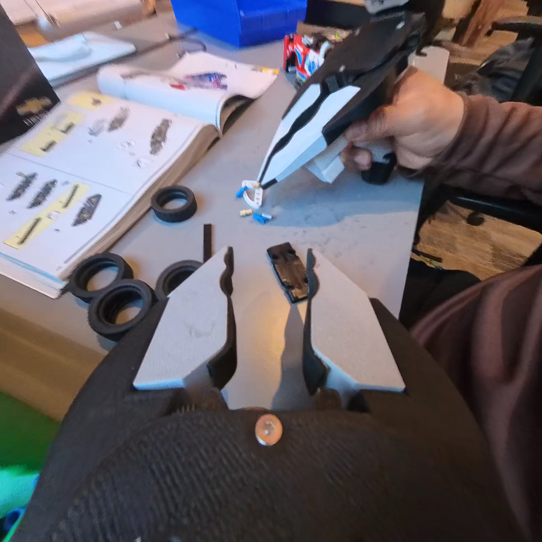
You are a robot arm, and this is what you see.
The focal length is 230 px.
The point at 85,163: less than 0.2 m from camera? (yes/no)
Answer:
No
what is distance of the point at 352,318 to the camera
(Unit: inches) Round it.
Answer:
3 in
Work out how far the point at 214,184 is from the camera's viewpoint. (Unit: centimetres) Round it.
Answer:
26 cm
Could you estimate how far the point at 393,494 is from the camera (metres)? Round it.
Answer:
0.04 m
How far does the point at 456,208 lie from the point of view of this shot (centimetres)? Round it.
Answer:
125 cm
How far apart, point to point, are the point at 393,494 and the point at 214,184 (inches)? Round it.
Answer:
11 in
